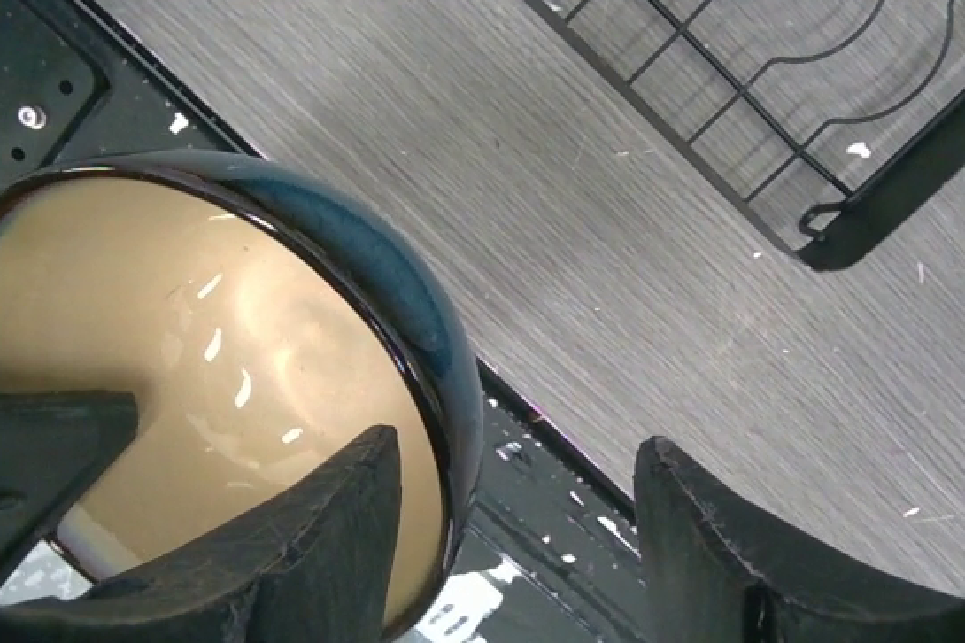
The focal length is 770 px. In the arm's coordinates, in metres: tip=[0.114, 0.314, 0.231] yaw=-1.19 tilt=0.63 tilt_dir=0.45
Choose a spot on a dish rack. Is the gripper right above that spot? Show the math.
Dish rack: pixel (829, 52)
Where the gripper would land: (548, 283)
Error right in the picture ≈ 0.114 m
Error up in the picture ≈ 0.100 m
Picture right, in the arm's axes = (cos(yaw), sin(yaw)) = (cos(-1.19), sin(-1.19)) = (0.372, -0.928)
Picture up, in the arm's axes = (-sin(yaw), cos(yaw)) = (0.928, 0.372)
Move = error right · picture right + error up · picture up = 0.114 · (0.372, -0.928) + 0.100 · (0.928, 0.372) = (0.135, -0.069) m
Target = tip + move = (0.114, 0.314) + (0.135, -0.069) = (0.249, 0.245) m
Distance to move = √(0.135² + (-0.069)²) = 0.152 m
Lined up (within 0.02 m)? 0.152 ≥ 0.02, so no
